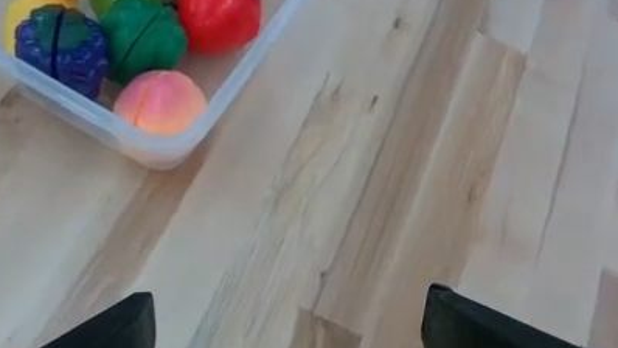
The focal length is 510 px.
The gripper-frame move from the fingertips to the dark green pepper located at (146, 34) is 0.063 m left, 0.059 m up and 0.203 m forward.
